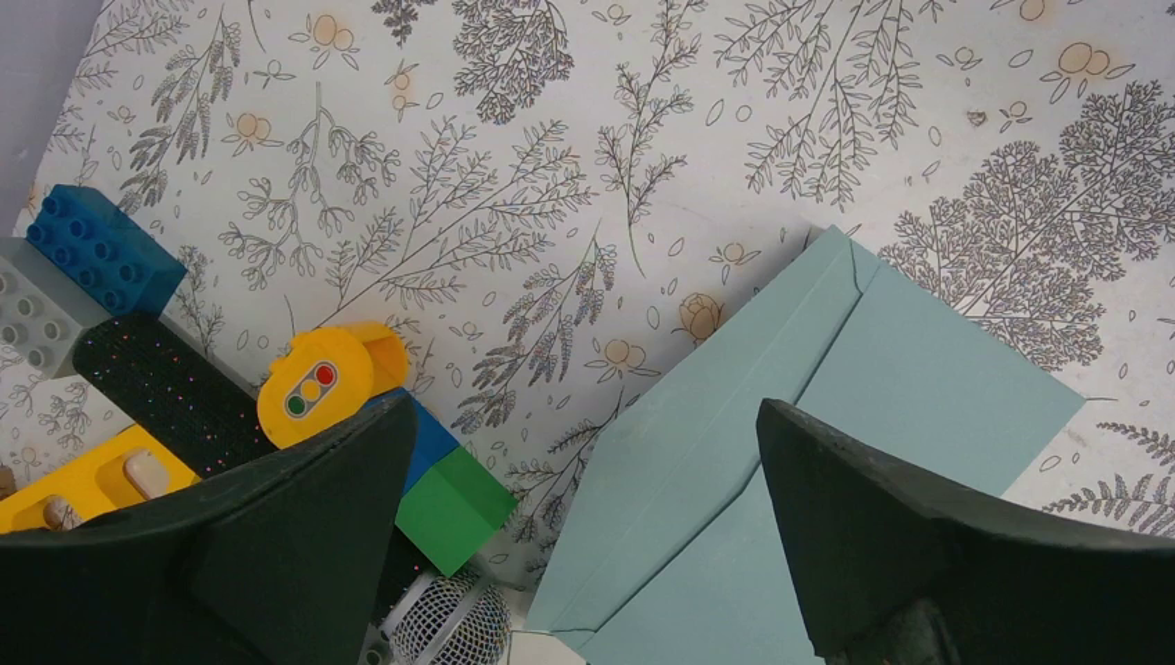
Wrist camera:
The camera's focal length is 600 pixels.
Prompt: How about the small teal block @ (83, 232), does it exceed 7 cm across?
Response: no

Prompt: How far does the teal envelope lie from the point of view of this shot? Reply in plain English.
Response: Looks like 26.6 cm.

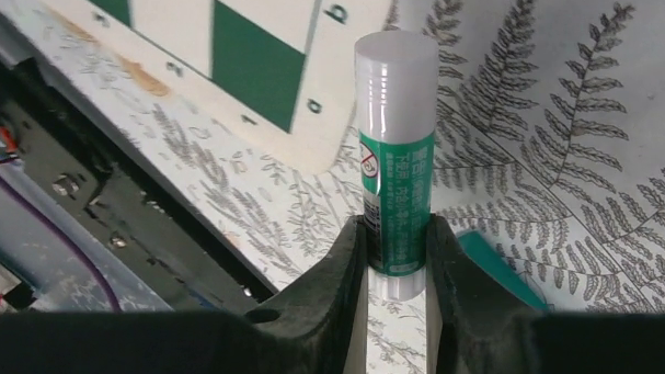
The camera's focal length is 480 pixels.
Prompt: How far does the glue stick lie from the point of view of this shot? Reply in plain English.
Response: Looks like 10.1 cm.

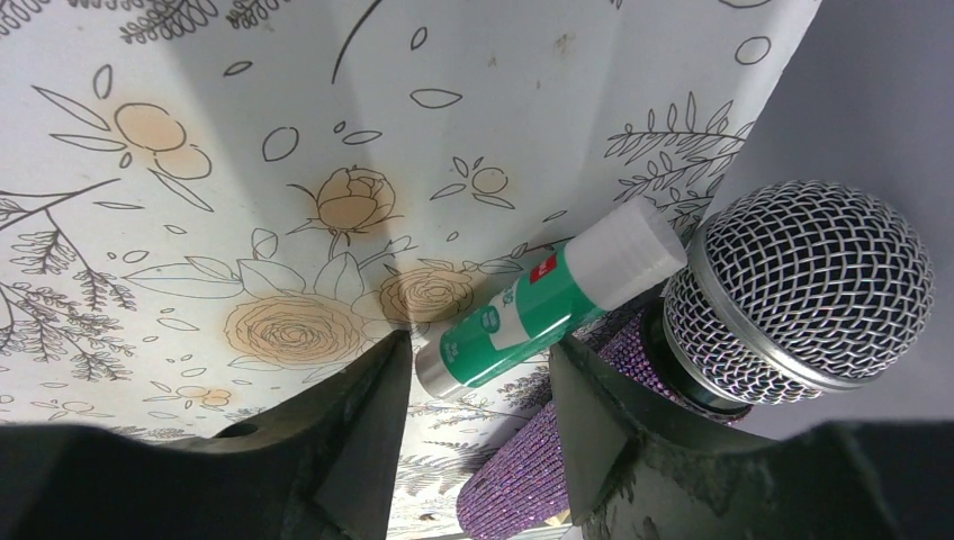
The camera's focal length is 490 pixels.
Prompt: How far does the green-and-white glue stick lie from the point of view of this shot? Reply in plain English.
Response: Looks like 10.4 cm.

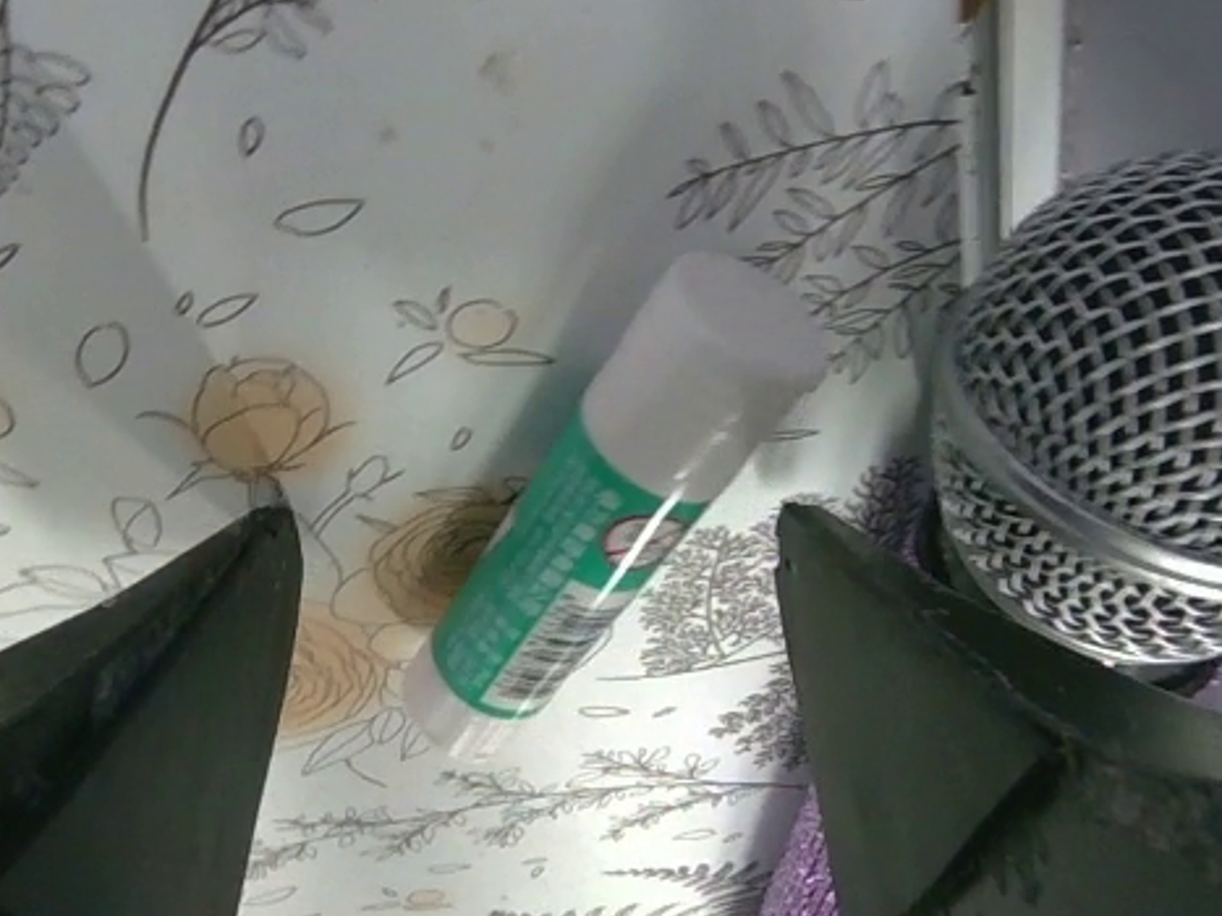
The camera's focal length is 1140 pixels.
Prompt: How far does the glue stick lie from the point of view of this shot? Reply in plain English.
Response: Looks like 12.1 cm.

